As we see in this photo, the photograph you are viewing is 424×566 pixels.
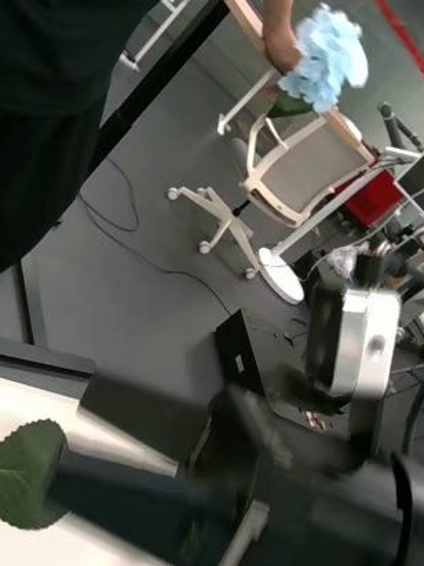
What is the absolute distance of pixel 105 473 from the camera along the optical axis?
16.8cm

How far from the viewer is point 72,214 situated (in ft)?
7.706

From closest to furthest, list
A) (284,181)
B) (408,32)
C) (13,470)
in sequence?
(13,470) → (284,181) → (408,32)

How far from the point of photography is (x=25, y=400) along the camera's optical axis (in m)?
0.513

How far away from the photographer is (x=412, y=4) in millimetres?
5312

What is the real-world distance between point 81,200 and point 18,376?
1.143m

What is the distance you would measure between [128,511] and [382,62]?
6101mm

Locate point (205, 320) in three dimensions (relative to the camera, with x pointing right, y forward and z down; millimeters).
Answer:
(-29, 2621, 184)

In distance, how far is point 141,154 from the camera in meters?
3.399

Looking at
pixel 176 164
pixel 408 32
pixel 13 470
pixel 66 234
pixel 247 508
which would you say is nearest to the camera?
pixel 247 508

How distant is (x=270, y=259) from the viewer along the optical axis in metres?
3.777

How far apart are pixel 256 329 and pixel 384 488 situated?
2.306m

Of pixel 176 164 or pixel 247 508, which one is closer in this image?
pixel 247 508

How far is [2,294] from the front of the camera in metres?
1.705

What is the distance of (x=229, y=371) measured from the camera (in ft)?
7.804

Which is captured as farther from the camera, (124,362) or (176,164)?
(176,164)

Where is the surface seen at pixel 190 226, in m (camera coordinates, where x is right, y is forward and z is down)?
(-0.124, 3.241, -0.327)

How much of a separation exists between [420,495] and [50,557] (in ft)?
1.107

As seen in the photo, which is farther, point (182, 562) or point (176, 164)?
point (176, 164)

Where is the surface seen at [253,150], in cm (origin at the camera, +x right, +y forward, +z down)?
(23.5, 308.0, -73.1)

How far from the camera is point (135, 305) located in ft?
7.379

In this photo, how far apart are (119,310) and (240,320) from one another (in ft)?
2.008

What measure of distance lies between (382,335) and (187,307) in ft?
7.804
